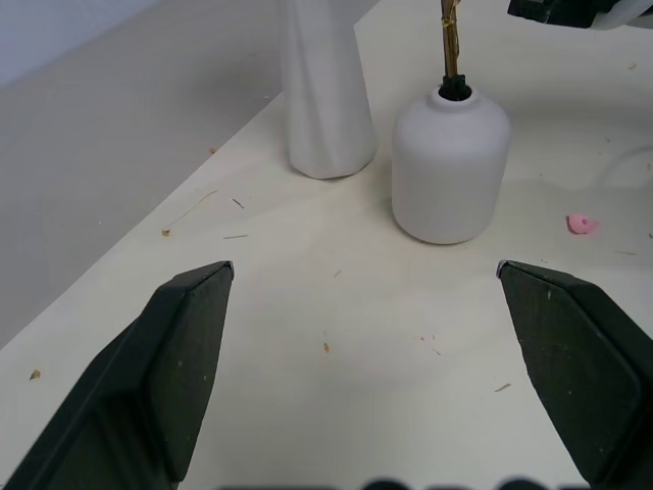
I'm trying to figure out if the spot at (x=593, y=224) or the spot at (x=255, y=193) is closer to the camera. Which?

spot at (x=593, y=224)

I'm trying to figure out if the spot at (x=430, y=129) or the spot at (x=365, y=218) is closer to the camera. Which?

spot at (x=430, y=129)

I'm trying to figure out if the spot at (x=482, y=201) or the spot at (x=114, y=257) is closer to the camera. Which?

spot at (x=482, y=201)

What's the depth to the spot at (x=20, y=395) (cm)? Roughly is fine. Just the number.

23

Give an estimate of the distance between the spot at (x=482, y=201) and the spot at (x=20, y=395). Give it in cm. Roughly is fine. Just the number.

29

